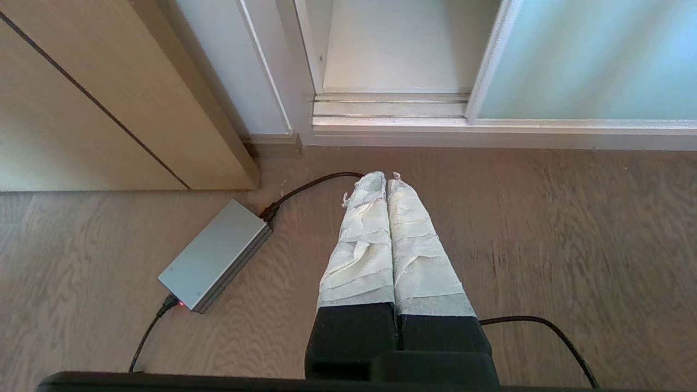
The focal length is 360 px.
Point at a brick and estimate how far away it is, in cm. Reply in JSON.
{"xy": [214, 256], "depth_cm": 70.4}
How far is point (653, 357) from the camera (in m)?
0.636
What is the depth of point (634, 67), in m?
0.621
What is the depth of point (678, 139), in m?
0.770
